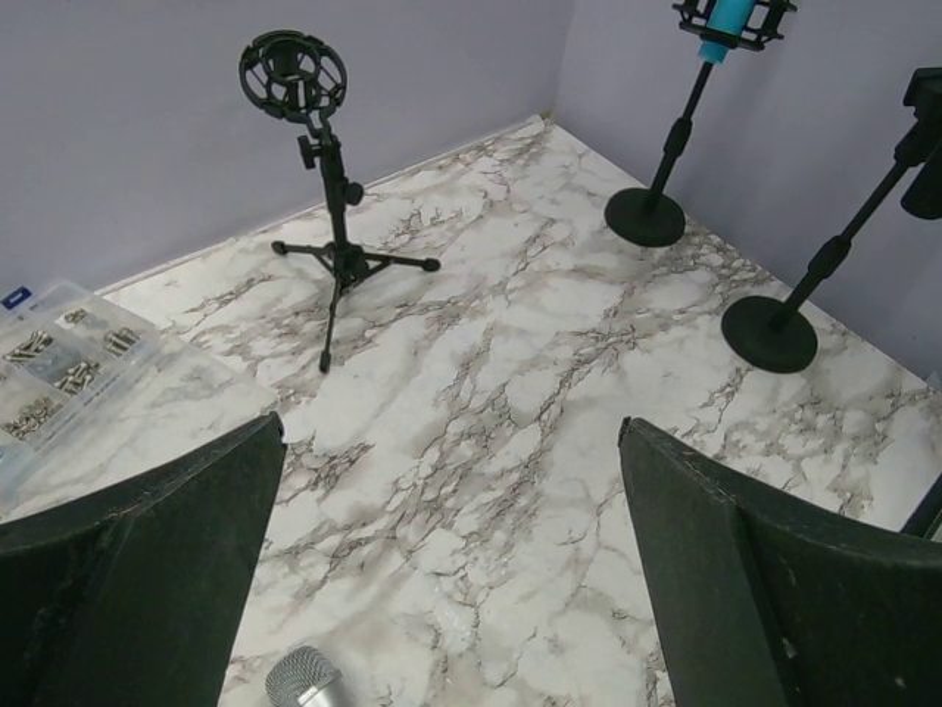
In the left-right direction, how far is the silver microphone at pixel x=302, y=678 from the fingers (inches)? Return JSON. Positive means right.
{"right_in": -4.4}
